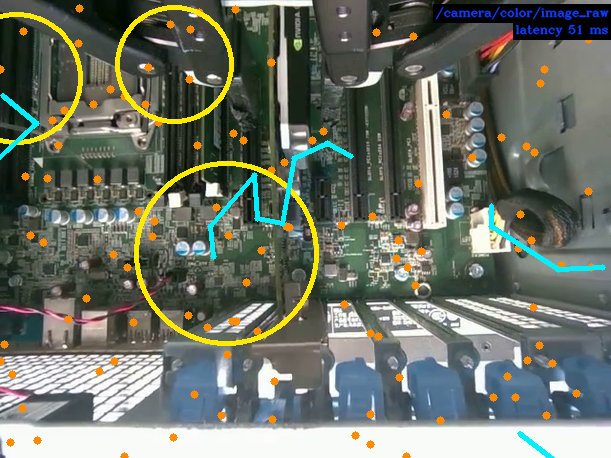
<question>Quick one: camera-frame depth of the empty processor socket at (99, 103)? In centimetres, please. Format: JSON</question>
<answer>{"estimate_cm": 22.7}</answer>
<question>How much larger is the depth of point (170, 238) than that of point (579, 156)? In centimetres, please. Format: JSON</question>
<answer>{"estimate_cm": 7.0}</answer>
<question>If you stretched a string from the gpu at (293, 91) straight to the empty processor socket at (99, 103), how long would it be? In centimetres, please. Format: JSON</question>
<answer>{"estimate_cm": 14.5}</answer>
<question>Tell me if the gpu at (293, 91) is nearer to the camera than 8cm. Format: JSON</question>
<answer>{"estimate": false}</answer>
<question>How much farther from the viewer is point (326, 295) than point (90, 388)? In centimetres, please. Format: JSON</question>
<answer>{"estimate_cm": 8.3}</answer>
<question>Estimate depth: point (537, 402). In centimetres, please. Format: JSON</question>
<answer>{"estimate_cm": 9.0}</answer>
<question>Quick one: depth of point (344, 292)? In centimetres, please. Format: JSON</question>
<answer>{"estimate_cm": 21.4}</answer>
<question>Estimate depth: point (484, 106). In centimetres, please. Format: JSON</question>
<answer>{"estimate_cm": 21.3}</answer>
